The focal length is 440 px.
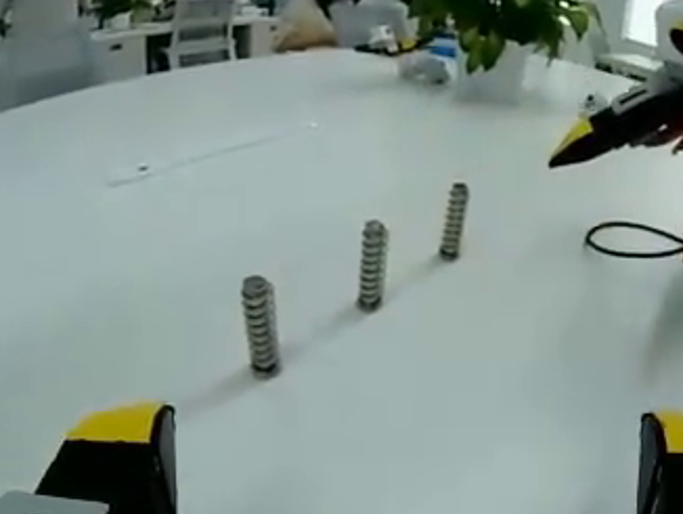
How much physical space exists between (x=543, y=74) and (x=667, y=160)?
0.79 metres

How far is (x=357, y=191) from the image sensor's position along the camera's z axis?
0.42m

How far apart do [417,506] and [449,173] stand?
0.38m

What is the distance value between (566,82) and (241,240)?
1.20 m

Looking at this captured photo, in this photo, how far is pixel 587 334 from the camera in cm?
25.0

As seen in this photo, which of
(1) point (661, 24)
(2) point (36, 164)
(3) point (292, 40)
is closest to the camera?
(1) point (661, 24)

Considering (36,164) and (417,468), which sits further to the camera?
(36,164)

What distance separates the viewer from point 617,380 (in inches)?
8.43

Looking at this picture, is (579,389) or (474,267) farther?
(474,267)

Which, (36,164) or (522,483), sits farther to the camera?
(36,164)

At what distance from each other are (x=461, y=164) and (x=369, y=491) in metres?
0.40

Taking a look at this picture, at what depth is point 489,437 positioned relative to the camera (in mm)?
193

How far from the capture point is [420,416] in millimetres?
207

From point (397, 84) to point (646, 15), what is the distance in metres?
5.00

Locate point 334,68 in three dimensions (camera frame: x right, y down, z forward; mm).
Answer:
(-29, -466, 1031)

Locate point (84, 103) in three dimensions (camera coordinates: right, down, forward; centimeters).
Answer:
(-52.4, -28.0, 73.4)

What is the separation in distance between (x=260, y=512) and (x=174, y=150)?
45.4 cm

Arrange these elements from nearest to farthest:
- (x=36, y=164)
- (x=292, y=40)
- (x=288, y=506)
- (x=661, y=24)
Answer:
(x=288, y=506) < (x=661, y=24) < (x=36, y=164) < (x=292, y=40)

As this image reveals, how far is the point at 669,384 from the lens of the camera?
20.4cm

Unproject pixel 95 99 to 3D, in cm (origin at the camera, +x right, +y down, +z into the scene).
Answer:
(-51.8, -29.8, 76.4)

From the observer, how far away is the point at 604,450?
6.97 inches

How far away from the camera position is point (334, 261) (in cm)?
32.2

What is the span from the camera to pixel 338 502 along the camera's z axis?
169mm
